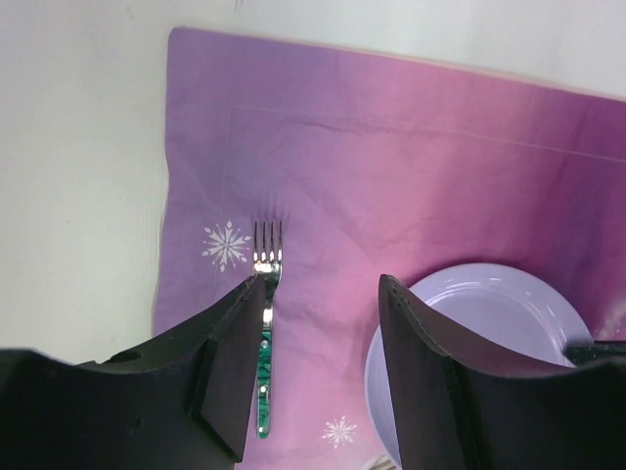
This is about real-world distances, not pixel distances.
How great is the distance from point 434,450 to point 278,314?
0.867ft

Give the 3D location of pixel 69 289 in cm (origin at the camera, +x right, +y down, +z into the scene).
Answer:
(-21.1, 4.6, 32.1)

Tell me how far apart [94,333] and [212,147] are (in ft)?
0.637

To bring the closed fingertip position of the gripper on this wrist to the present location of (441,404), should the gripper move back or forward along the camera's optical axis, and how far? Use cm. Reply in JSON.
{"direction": "back", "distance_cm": 7.8}

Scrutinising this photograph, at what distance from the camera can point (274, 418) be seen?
36.1cm

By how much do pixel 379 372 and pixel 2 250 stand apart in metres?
0.337

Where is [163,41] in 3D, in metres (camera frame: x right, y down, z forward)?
(-0.115, -0.145, 0.283)

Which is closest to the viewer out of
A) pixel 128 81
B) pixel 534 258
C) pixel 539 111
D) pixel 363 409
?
pixel 128 81

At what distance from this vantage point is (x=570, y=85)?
309mm

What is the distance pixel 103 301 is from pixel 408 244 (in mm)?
266

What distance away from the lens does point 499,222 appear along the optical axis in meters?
0.329

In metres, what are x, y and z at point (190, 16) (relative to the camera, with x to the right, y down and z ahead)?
(-0.095, -0.162, 0.280)

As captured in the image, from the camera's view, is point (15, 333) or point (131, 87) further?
point (15, 333)

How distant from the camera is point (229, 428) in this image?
0.316 ft

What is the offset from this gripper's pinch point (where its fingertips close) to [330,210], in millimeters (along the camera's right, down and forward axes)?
(9, -40, 168)

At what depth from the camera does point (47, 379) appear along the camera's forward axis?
0.127ft

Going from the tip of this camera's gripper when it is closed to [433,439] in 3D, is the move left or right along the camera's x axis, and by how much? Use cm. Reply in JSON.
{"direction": "right", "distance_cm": 2.3}

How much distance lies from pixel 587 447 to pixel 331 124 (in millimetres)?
287

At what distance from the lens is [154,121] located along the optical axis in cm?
29.5

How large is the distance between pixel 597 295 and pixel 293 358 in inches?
11.34

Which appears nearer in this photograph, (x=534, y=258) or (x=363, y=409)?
(x=534, y=258)

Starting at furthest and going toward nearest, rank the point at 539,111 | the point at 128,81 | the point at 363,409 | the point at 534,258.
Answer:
the point at 363,409
the point at 534,258
the point at 539,111
the point at 128,81

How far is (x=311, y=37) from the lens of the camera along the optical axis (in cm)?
28.9

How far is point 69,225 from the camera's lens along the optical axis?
0.309 meters

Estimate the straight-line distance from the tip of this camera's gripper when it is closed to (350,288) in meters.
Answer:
0.186

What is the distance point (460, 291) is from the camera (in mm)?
337
